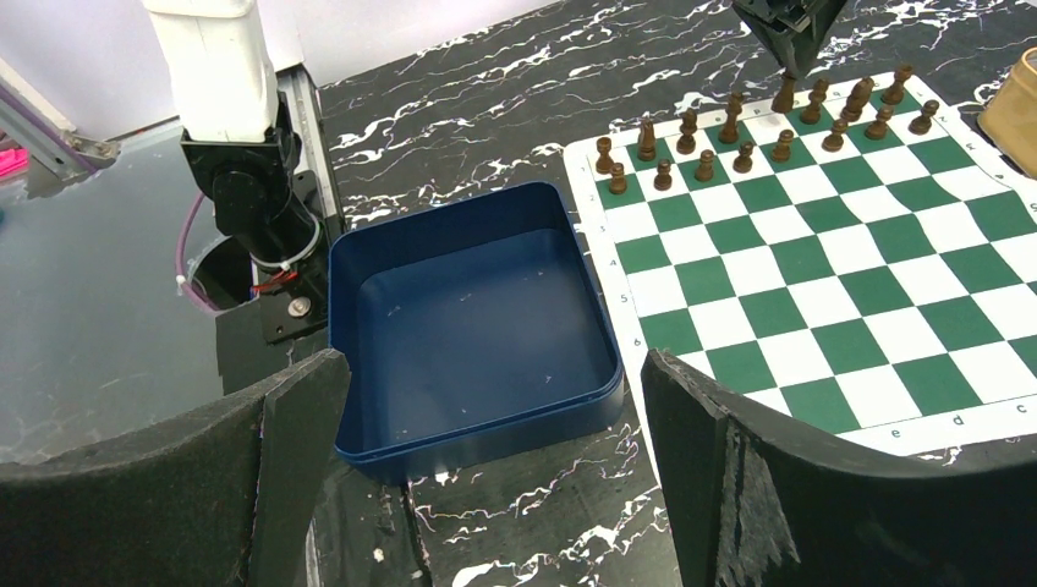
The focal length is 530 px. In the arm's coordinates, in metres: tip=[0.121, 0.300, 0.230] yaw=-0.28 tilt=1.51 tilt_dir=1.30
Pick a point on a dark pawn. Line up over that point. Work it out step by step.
Dark pawn: pixel (664, 180)
Spot straight below the gripper: (566, 535)
Error right in the picture ≈ 0.104 m
Error up in the picture ≈ 0.274 m
Picture right, in the arm's axes = (cos(yaw), sin(yaw)) = (cos(-0.28), sin(-0.28)) = (0.961, -0.276)
Picture up, in the arm's axes = (-sin(yaw), cos(yaw)) = (0.276, 0.961)
Move = error right × picture right + error up × picture up = 0.104 × (0.961, -0.276) + 0.274 × (0.276, 0.961) = (0.176, 0.235) m
Target = tip + move = (0.121, 0.300) + (0.176, 0.235) = (0.297, 0.535) m
Length of the move = √(0.176² + 0.235²) = 0.294 m
Lined up before the move (within 0.02 m)? 0.294 ≥ 0.02, so no
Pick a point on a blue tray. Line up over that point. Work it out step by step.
Blue tray: pixel (470, 327)
Spot straight below the gripper: (566, 535)
Error right in the picture ≈ -0.064 m
Error up in the picture ≈ 0.153 m
Picture right, in the arm's axes = (cos(yaw), sin(yaw)) = (cos(-0.28), sin(-0.28)) = (0.961, -0.276)
Picture up, in the arm's axes = (-sin(yaw), cos(yaw)) = (0.276, 0.961)
Move = error right × picture right + error up × picture up = -0.064 × (0.961, -0.276) + 0.153 × (0.276, 0.961) = (-0.019, 0.165) m
Target = tip + move = (0.121, 0.300) + (-0.019, 0.165) = (0.102, 0.465) m
Length of the move = √((-0.019)² + 0.165²) = 0.166 m
Lined up before the move (within 0.02 m)? 0.166 ≥ 0.02, so no
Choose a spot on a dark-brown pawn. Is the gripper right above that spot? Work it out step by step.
Dark-brown pawn: pixel (833, 141)
Spot straight below the gripper: (566, 535)
Error right in the picture ≈ 0.250 m
Error up in the picture ≈ 0.296 m
Picture right, in the arm's axes = (cos(yaw), sin(yaw)) = (cos(-0.28), sin(-0.28)) = (0.961, -0.276)
Picture up, in the arm's axes = (-sin(yaw), cos(yaw)) = (0.276, 0.961)
Move = error right × picture right + error up × picture up = 0.250 × (0.961, -0.276) + 0.296 × (0.276, 0.961) = (0.322, 0.215) m
Target = tip + move = (0.121, 0.300) + (0.322, 0.215) = (0.443, 0.515) m
Length of the move = √(0.322² + 0.215²) = 0.387 m
Lined up (within 0.02 m)? 0.387 ≥ 0.02, so no
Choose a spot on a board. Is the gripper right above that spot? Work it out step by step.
Board: pixel (826, 274)
Spot straight below the gripper: (566, 535)
Error right in the picture ≈ 0.203 m
Error up in the picture ≈ 0.167 m
Picture right, in the arm's axes = (cos(yaw), sin(yaw)) = (cos(-0.28), sin(-0.28)) = (0.961, -0.276)
Picture up, in the arm's axes = (-sin(yaw), cos(yaw)) = (0.276, 0.961)
Move = error right × picture right + error up × picture up = 0.203 × (0.961, -0.276) + 0.167 × (0.276, 0.961) = (0.241, 0.104) m
Target = tip + move = (0.121, 0.300) + (0.241, 0.104) = (0.362, 0.404) m
Length of the move = √(0.241² + 0.104²) = 0.262 m
Lined up (within 0.02 m)? 0.262 ≥ 0.02, so no
